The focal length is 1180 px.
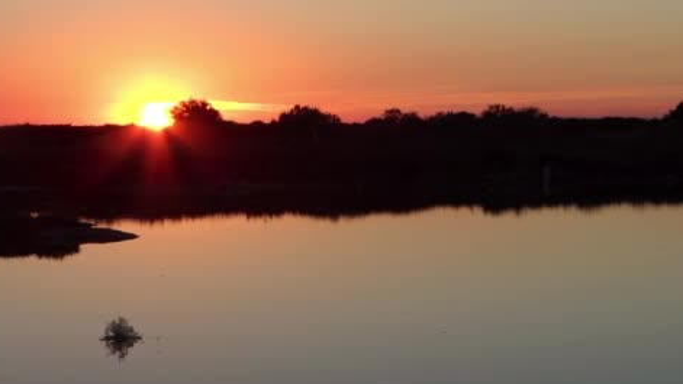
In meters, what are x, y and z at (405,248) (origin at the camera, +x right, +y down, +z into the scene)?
(1.60, 1.42, 29.64)

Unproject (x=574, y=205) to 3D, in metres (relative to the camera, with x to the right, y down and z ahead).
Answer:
(8.84, 0.50, 44.61)

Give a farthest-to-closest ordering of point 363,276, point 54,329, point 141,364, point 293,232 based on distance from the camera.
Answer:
point 293,232
point 363,276
point 54,329
point 141,364

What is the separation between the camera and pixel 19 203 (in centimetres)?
4956

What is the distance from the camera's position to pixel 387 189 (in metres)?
60.2

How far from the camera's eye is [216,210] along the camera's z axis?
4609 cm

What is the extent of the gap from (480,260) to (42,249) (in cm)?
1170

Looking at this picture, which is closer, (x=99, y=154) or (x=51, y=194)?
(x=51, y=194)

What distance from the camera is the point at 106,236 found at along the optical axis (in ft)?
110

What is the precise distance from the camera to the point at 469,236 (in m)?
32.5

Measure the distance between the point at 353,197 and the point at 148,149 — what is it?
72.4 ft

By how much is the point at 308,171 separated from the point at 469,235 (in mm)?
33114

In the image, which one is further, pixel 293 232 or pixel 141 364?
pixel 293 232

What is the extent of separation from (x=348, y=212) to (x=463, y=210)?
13.8 ft

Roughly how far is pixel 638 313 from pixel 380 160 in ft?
160

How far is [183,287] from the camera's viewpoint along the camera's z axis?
76.2ft

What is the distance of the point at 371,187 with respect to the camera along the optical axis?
202ft

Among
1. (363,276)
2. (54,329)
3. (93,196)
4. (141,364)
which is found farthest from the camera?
(93,196)

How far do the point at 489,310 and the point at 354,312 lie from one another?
2.21m

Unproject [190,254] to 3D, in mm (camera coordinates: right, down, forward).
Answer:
(-3754, 1552, 29633)

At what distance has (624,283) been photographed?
22.4 m

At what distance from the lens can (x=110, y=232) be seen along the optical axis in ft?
112

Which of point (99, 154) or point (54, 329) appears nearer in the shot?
point (54, 329)
